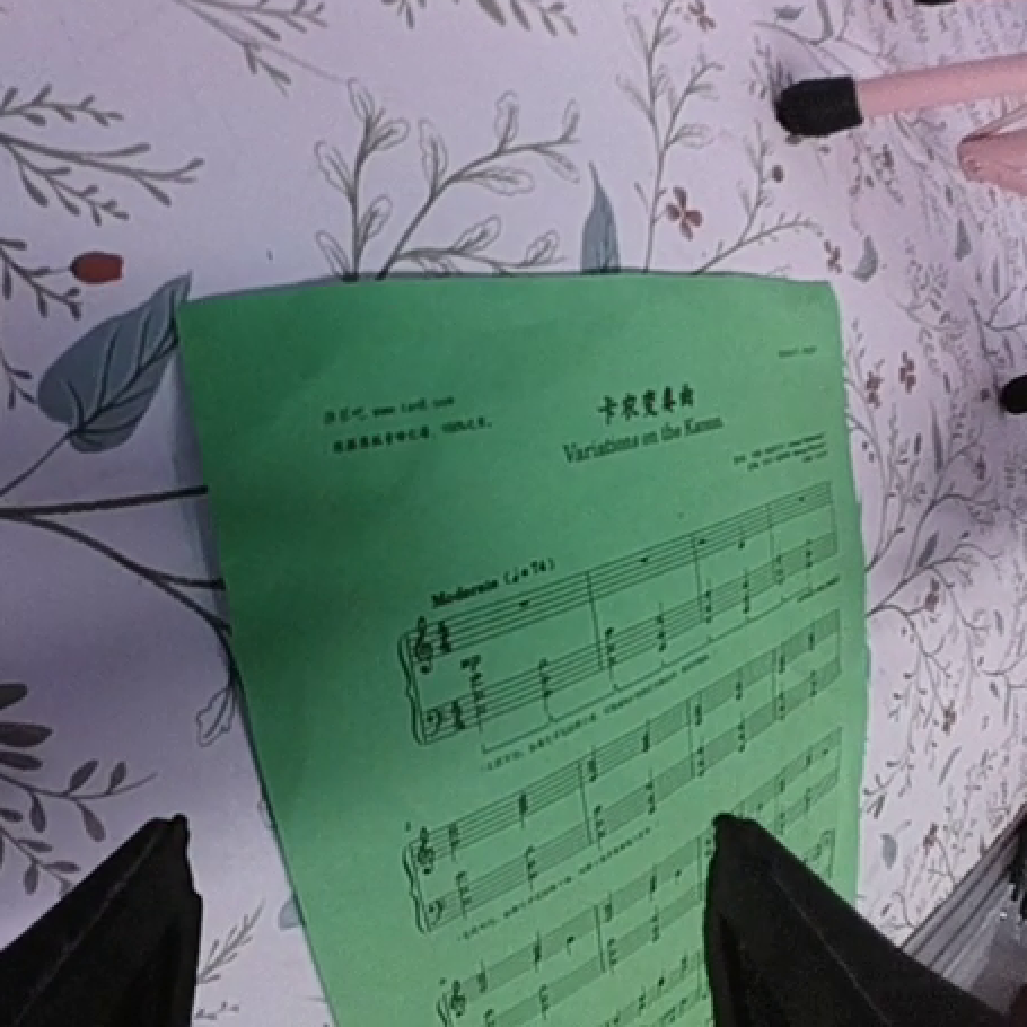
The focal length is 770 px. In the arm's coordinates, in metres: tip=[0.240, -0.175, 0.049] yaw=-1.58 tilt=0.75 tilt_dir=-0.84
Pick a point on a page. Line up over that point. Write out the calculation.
Page: pixel (538, 531)
Spot straight below the gripper: (312, 769)
Error right in the picture ≈ 0.052 m
Error up in the picture ≈ 0.041 m
Picture right, in the arm's axes = (cos(yaw), sin(yaw)) = (cos(-1.58), sin(-1.58)) = (-0.009, -1.000)
Picture up, in the arm's axes = (-sin(yaw), cos(yaw)) = (1.000, -0.009)
Move = error right × picture right + error up × picture up = 0.052 × (-0.009, -1.000) + 0.041 × (1.000, -0.009) = (0.041, -0.052) m
New position = tip + move = (0.240, -0.175) + (0.041, -0.052) = (0.281, -0.227) m
Length of the move = √(0.041² + (-0.052)²) = 0.066 m
Lined up to begin with (within 0.02 m)? 0.066 ≥ 0.02, so no
